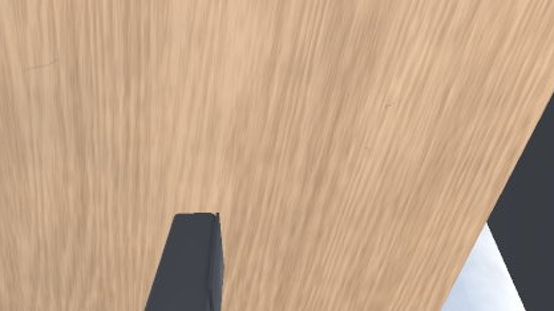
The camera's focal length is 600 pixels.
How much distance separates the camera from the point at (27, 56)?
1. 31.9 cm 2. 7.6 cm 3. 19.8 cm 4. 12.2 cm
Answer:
1. 31.9 cm
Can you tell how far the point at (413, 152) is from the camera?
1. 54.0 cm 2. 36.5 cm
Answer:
2. 36.5 cm
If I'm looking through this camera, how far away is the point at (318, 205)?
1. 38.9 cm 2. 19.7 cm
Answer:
1. 38.9 cm
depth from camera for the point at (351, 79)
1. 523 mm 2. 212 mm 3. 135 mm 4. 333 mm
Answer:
4. 333 mm
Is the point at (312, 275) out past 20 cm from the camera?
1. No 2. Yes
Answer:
2. Yes
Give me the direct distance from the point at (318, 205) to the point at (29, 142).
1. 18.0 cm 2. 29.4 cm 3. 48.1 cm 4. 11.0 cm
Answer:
1. 18.0 cm
